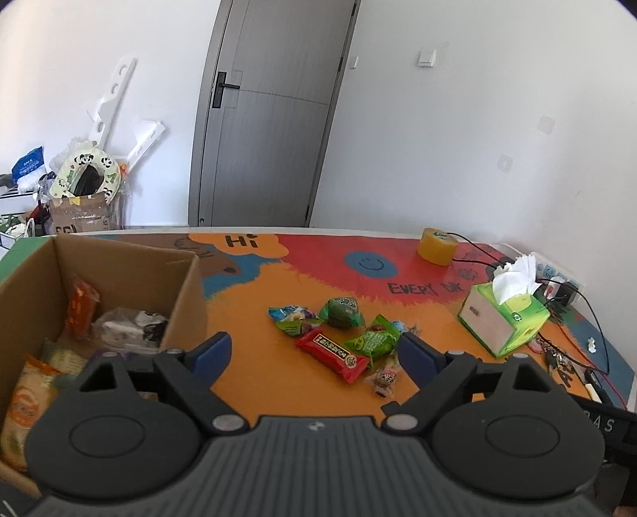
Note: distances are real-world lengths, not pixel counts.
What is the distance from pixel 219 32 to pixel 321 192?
1254 mm

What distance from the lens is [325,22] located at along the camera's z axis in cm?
140.7

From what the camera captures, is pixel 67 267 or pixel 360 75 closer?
pixel 67 267

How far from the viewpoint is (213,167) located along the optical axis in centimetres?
168.9

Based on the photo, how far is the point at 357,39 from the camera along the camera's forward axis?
144.4 cm

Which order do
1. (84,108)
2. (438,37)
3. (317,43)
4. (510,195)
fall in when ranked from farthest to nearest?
(317,43) → (84,108) → (438,37) → (510,195)

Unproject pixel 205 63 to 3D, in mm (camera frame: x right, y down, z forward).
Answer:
(-630, -1159, 1325)

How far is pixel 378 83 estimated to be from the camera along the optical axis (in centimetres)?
131.6

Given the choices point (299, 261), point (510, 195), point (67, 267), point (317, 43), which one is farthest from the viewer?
point (317, 43)

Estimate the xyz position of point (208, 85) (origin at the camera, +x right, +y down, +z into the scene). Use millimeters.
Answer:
(-617, -1045, 1405)

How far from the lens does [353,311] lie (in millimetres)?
317

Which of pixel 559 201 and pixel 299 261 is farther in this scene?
pixel 559 201

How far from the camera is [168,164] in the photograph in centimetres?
155.2

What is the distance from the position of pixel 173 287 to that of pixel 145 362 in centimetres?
15.4

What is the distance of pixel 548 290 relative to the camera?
0.533m

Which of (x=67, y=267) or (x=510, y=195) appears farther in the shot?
(x=510, y=195)

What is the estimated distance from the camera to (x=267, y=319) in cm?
32.5

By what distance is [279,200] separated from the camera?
1.982 meters

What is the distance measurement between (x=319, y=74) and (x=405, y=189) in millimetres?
1034

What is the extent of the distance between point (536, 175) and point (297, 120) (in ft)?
4.828

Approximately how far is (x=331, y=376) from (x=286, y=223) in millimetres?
1889

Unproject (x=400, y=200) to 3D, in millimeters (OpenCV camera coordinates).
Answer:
(372, -290, 1250)

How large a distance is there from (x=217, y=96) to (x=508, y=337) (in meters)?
1.779
